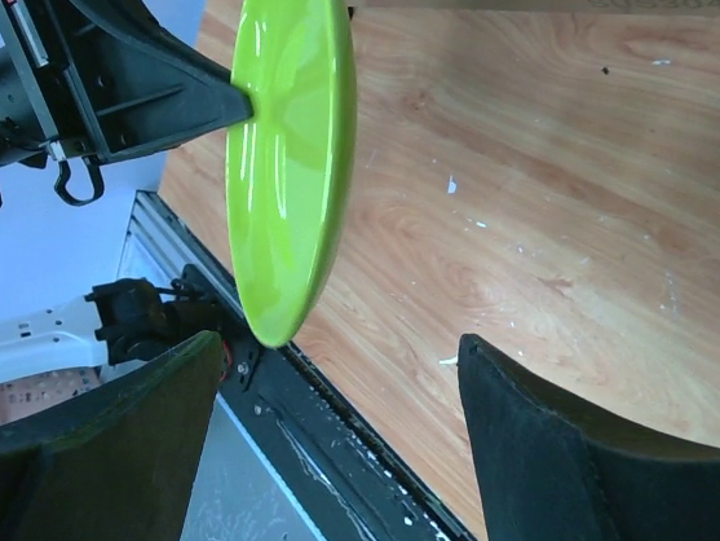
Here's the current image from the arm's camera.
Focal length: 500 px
how about the point at (571,203), is it farther than 14 centimetres from the camera Yep
Is the point at (340,423) further away from the camera than the point at (423,124)? Yep
Find the distance between the point at (193,84) and the camera. Measure in cm. The camera is 24.9 centimetres from the point at (193,84).
Tell me how far into the scene the point at (593,353) sits, measured from the camera. Measure in cm. I'd say 33.0 centimetres.
What's the camera's distance to the point at (562,146)? Measure in cm. The depth is 34.6 centimetres.
I'd like the distance from the camera to the point at (22,221). Measure in cm. Maybe 72.4 centimetres.
Taking depth into account, what's the distance between the point at (562,146) and the point at (571,203)? Measure in cm. I get 4.0 centimetres.
